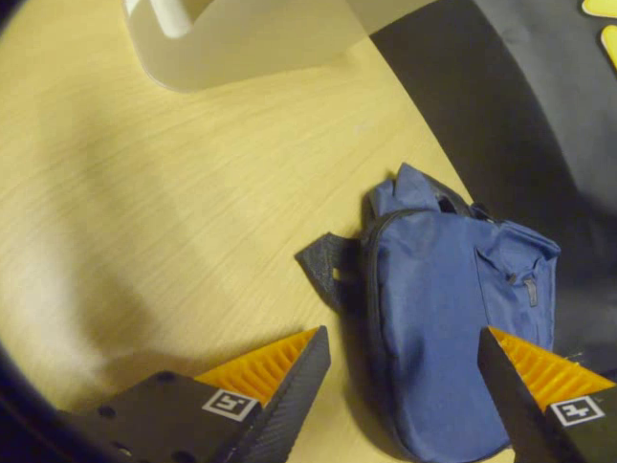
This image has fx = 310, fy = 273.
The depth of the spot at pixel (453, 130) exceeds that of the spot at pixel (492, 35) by 126 mm.
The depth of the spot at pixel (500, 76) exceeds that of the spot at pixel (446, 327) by 146 mm.
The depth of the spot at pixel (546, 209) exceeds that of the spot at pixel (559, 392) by 348 mm.
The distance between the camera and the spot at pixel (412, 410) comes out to 144 mm.
